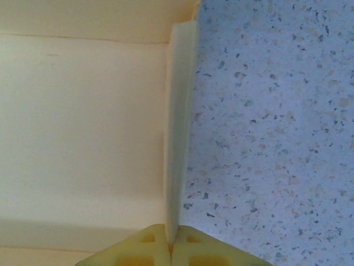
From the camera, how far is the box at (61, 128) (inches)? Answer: The box at (61, 128) sits about 4 in away.
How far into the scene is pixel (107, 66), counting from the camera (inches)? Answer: It's roughly 4 in from the lens.
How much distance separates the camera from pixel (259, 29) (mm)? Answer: Looks like 110 mm.
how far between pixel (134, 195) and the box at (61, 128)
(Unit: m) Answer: Looks like 0.04 m.
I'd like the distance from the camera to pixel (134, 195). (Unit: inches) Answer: The camera is 5 in from pixel (134, 195).
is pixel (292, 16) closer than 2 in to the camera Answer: Nope.
